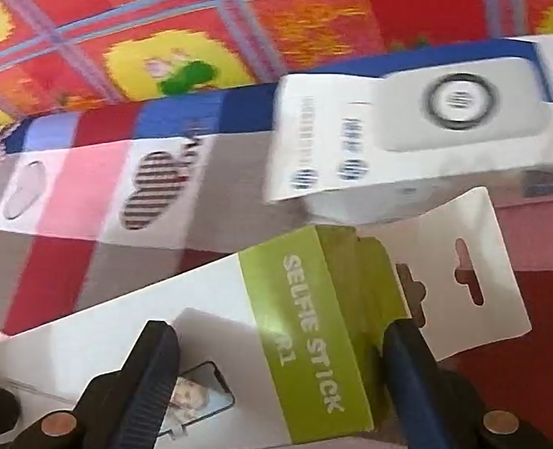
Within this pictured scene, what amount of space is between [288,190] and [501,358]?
12.1 centimetres

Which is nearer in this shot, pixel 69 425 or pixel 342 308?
pixel 69 425

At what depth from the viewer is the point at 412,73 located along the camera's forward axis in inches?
8.60

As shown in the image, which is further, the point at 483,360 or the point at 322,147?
the point at 322,147

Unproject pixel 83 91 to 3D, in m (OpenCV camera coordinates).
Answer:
(-0.161, -0.110, 0.370)

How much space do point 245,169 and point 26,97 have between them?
0.257 m

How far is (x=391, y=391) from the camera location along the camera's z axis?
4.09 inches

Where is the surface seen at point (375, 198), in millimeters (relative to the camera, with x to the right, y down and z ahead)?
(44, -11, 213)

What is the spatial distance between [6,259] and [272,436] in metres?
0.314

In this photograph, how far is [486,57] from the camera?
0.206m

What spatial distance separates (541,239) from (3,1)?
1.195ft

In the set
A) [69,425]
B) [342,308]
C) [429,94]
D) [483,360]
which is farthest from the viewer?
[429,94]

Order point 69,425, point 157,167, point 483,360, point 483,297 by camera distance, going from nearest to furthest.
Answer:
1. point 69,425
2. point 483,297
3. point 483,360
4. point 157,167

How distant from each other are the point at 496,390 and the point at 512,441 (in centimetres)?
11.5

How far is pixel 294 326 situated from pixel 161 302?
0.041 meters

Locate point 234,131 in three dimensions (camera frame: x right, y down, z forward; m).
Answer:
(-0.026, -0.057, 0.295)

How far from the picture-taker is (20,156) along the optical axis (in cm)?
39.9

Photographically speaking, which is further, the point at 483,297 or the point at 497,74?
the point at 497,74

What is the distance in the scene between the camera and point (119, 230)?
298 millimetres

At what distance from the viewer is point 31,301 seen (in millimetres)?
305

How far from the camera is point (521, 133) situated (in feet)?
0.598

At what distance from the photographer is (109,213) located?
31.0 cm

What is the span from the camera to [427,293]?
0.132 metres
